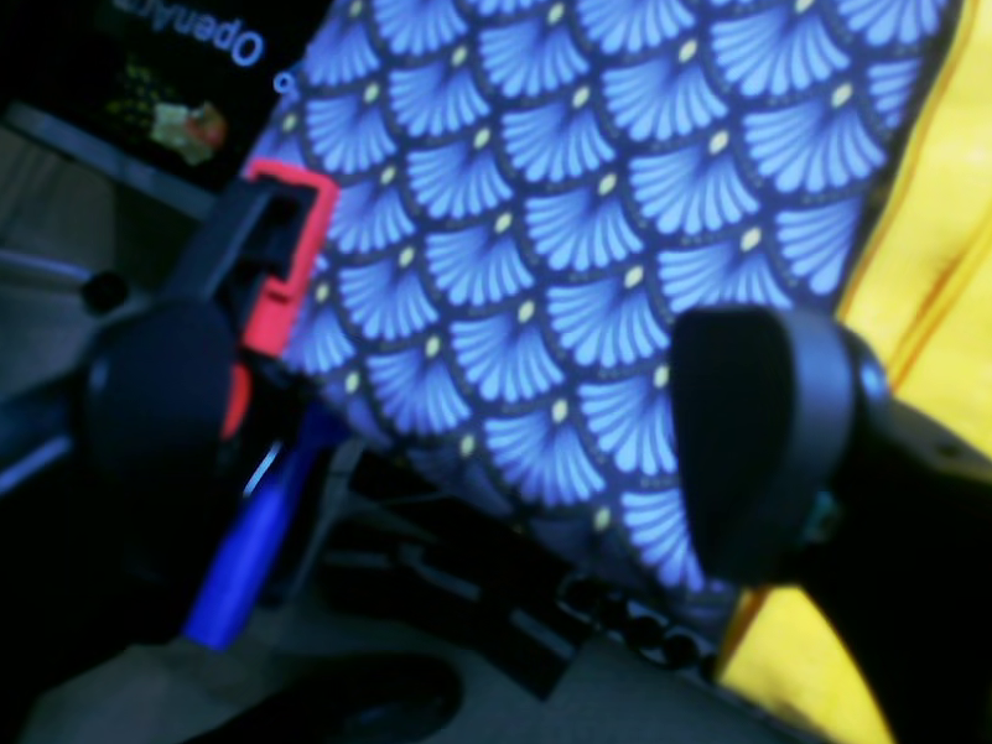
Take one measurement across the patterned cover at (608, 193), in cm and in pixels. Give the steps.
Real size ≈ 16.4 cm
Endpoints: (301, 75), (842, 283)
Size in pixels = √((842 − 301)² + (283 − 75)²) = 580 px
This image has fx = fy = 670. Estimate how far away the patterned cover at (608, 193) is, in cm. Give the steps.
Distance = focal length × real size / size in pixels = 670 × 16.4 / 580 = 18.9 cm
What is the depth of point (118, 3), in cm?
83.8
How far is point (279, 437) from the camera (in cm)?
24.1
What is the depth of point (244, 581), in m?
0.249
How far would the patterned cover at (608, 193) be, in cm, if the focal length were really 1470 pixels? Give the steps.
Distance = focal length × real size / size in pixels = 1470 × 16.4 / 580 = 41.6 cm
